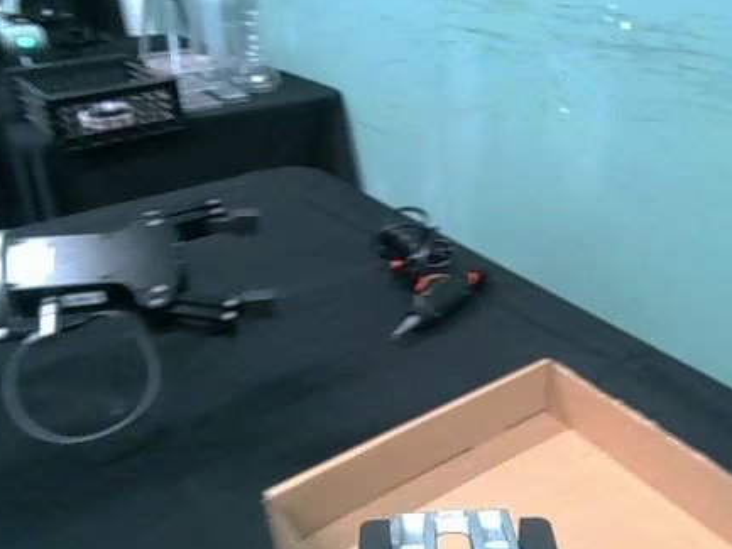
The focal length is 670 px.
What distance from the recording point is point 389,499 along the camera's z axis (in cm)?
37.6

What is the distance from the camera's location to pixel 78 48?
4.362 feet

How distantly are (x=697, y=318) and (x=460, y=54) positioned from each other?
1.736 ft

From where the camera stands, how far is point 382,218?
2.414 ft

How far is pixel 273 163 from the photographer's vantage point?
1325 millimetres

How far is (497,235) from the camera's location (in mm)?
1072

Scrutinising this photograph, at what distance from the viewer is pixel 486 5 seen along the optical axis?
953mm

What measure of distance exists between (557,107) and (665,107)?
168 millimetres

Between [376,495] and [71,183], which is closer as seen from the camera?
[376,495]

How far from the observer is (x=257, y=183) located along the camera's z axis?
862mm

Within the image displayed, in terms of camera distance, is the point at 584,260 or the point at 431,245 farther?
the point at 584,260

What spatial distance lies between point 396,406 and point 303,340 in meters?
0.11

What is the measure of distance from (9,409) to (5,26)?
1.02m

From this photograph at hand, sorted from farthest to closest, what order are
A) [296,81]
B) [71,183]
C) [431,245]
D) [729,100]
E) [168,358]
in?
1. [296,81]
2. [71,183]
3. [729,100]
4. [431,245]
5. [168,358]

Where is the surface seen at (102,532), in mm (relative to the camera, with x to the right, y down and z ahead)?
(-146, 144, 369)

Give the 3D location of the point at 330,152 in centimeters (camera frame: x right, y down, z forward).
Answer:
(-7.1, -24.8, 138.9)

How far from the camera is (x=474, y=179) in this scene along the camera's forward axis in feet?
3.56

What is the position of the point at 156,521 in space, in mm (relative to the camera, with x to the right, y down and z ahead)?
(-118, 140, 374)

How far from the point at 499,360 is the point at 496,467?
116mm

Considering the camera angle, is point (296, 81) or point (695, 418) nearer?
point (695, 418)

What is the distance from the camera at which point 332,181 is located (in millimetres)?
850

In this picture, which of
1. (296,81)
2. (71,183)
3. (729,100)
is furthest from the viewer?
(296,81)

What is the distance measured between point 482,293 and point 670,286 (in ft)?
1.13
